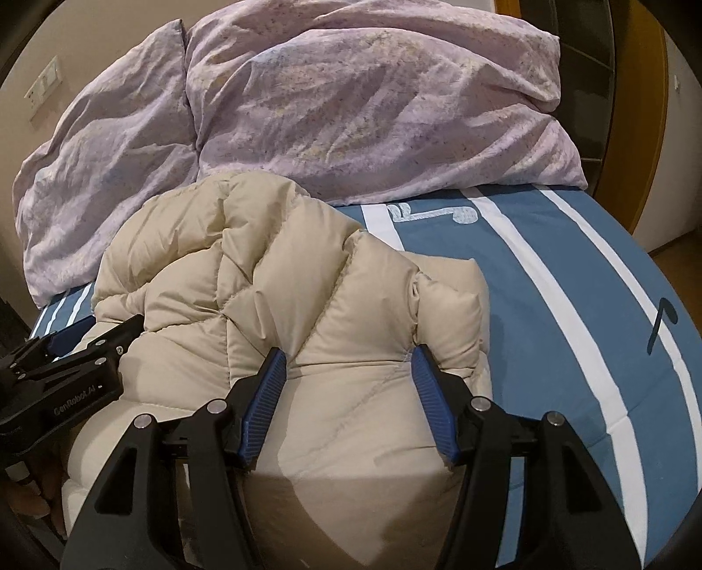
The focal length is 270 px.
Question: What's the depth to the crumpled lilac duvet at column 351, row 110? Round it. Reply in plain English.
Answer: From the lens, the crumpled lilac duvet at column 351, row 110 is about 10 inches away.

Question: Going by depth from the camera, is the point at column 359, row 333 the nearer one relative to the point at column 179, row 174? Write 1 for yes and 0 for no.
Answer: 1

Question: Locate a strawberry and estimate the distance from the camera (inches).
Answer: This photo doesn't show any strawberry.

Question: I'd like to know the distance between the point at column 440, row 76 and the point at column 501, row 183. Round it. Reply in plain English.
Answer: Straight-line distance, the point at column 440, row 76 to the point at column 501, row 183: 6 inches.

